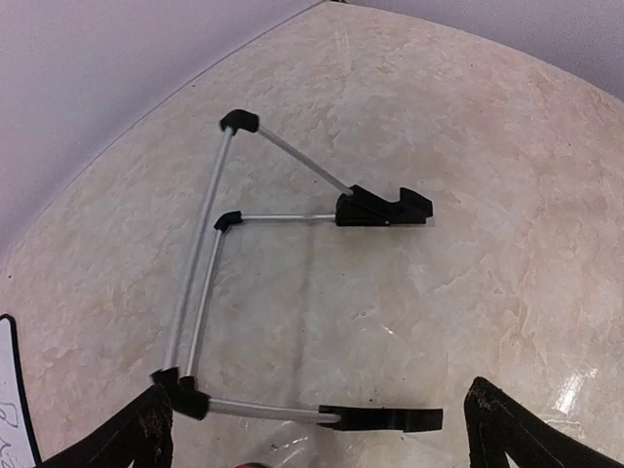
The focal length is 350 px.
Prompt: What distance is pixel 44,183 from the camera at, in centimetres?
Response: Estimated at 37.1 cm.

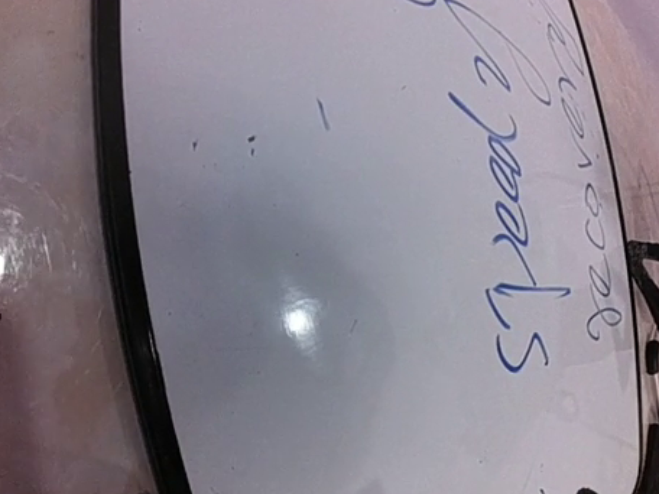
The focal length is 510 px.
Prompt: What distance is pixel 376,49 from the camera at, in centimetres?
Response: Estimated at 15.7 cm.

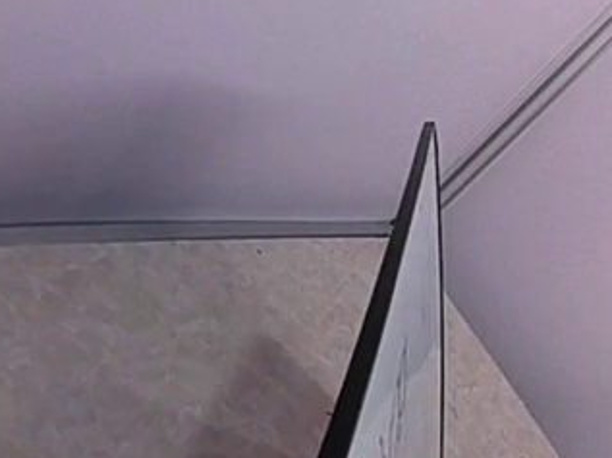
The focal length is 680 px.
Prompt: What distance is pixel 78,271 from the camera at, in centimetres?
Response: Estimated at 46.7 cm.

